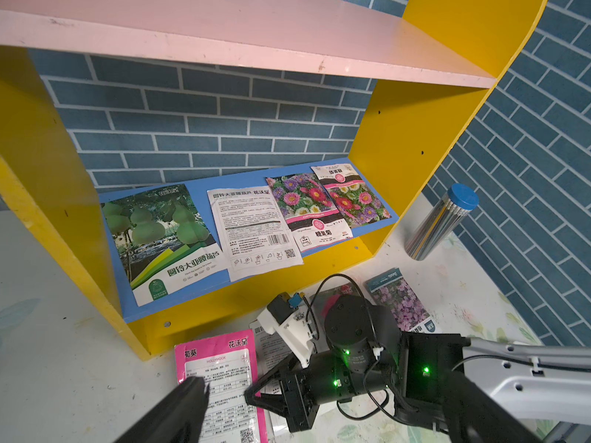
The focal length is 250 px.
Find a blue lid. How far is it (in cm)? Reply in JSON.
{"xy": [460, 192], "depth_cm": 55.4}
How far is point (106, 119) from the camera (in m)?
0.419
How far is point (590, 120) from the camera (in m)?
0.541
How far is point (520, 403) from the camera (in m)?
0.211
